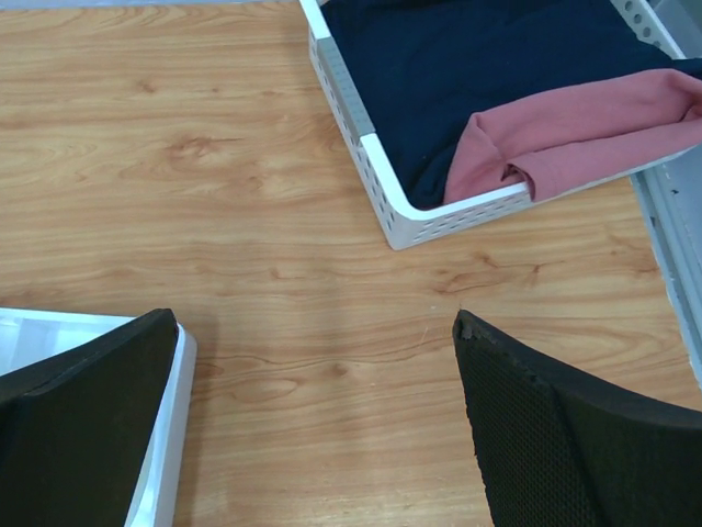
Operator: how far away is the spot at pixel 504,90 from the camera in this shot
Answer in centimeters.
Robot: Roughly 35.0 cm
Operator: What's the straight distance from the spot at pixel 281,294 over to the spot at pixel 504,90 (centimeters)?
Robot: Roughly 22.2 cm
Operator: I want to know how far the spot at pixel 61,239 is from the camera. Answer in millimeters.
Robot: Roughly 337 mm
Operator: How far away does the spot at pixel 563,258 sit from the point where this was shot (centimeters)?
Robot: Roughly 37.6 cm
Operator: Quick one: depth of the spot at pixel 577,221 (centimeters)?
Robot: Roughly 38.8 cm
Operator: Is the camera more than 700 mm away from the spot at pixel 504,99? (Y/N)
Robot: N
